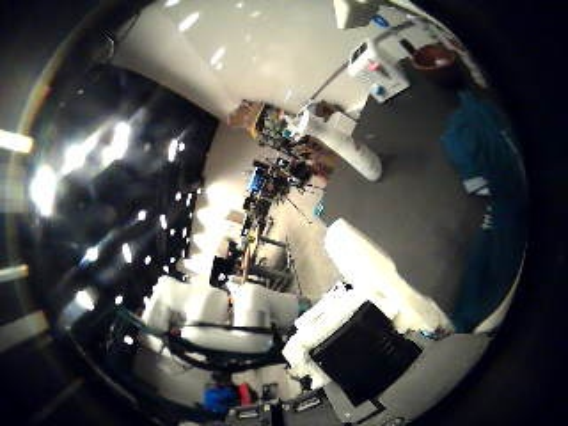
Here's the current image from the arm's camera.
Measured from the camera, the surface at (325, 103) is 1006 millimeters away.
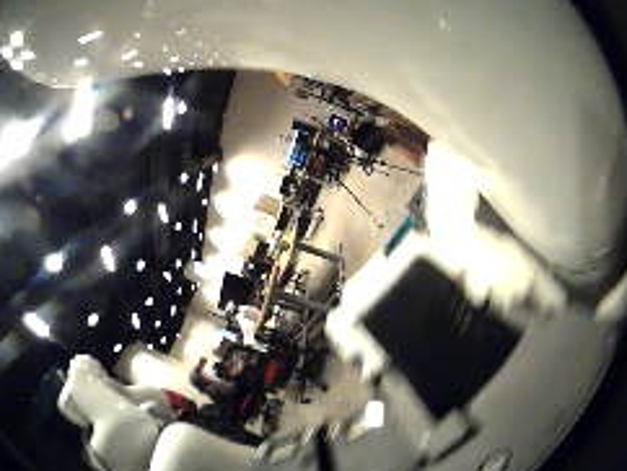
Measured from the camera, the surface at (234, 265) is 6552 millimeters away.
